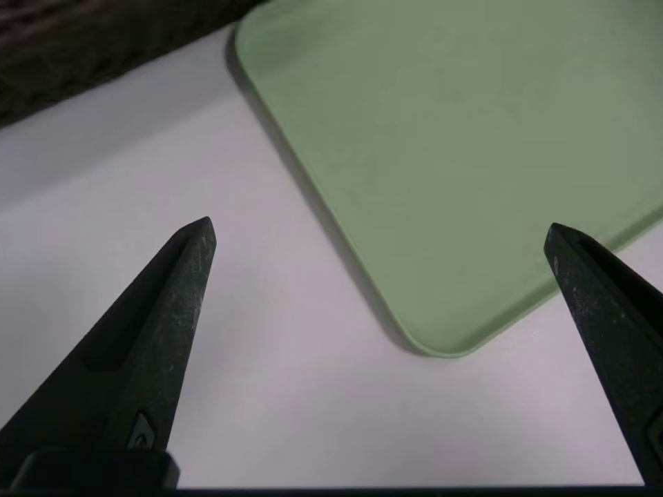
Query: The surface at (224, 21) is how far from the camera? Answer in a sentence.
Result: Measured from the camera, the surface at (224, 21) is 11.9 in away.
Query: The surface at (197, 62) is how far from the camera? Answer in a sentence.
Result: Measured from the camera, the surface at (197, 62) is 12.1 in away.
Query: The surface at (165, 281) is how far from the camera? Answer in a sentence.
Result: Measured from the camera, the surface at (165, 281) is 3.8 in away.
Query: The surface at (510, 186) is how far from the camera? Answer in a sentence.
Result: Measured from the camera, the surface at (510, 186) is 12.2 in away.
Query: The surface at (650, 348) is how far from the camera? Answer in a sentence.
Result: Measured from the camera, the surface at (650, 348) is 3.1 in away.
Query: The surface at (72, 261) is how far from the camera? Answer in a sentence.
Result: Measured from the camera, the surface at (72, 261) is 10.7 in away.
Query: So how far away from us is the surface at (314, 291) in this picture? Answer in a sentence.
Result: From the viewpoint of this photo, the surface at (314, 291) is 11.1 in away.
